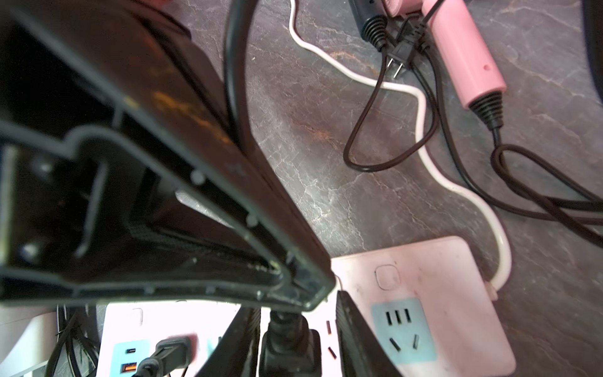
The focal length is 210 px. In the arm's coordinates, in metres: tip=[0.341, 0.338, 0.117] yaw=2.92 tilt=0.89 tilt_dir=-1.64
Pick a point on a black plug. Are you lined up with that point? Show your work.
Black plug: at (287, 346)
Spot straight below the gripper: (299, 305)
Error right in the picture ≈ -0.001 m
Error up in the picture ≈ -0.010 m
Picture right, in the arm's axes = (cos(yaw), sin(yaw)) = (cos(2.92), sin(2.92)) = (-0.976, 0.220)
Picture up, in the arm's axes = (-sin(yaw), cos(yaw)) = (-0.220, -0.976)
Move = error right × picture right + error up × picture up = -0.001 × (-0.976, 0.220) + (-0.010) × (-0.220, -0.976) = (0.003, 0.010) m
Target = tip + move = (0.341, 0.338) + (0.003, 0.010) = (0.344, 0.348) m
Length of the move = √(0.003² + 0.010²) = 0.010 m
Lined up (within 0.02 m)? 0.010 < 0.02, so yes
